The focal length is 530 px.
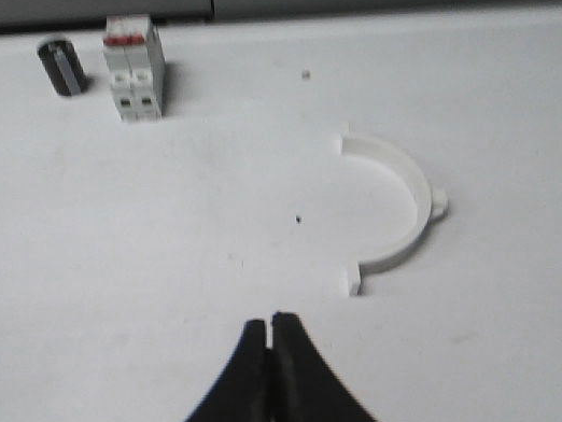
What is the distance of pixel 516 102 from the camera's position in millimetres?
461

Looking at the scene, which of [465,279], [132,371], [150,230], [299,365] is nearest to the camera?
[299,365]

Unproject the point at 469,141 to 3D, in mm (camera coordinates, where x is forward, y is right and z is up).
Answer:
(437, 153, 56)

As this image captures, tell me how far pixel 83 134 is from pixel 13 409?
22.6 cm

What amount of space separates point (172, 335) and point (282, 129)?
196 mm

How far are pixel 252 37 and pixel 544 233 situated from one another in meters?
0.315

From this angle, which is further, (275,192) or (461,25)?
(461,25)

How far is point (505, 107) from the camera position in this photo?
1.502 feet

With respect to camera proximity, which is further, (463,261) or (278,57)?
(278,57)

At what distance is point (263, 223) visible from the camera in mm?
393

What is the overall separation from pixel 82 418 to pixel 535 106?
420mm

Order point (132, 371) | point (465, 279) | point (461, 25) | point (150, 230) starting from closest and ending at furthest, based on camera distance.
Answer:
point (132, 371) < point (465, 279) < point (150, 230) < point (461, 25)

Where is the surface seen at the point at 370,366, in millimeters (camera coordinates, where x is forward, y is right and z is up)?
(330, 55, -96)

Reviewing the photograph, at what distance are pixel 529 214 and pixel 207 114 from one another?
0.878 ft

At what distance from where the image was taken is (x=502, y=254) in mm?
375

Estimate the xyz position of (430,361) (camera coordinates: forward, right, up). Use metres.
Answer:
(0.331, 0.092, -0.093)

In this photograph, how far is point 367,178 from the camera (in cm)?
41.6

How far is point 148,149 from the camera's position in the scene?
17.20 inches

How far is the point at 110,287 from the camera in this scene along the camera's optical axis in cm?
36.4

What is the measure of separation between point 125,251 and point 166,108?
0.147 m

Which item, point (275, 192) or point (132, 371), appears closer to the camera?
point (132, 371)

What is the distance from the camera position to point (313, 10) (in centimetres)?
53.7

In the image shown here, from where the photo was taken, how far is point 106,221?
396mm
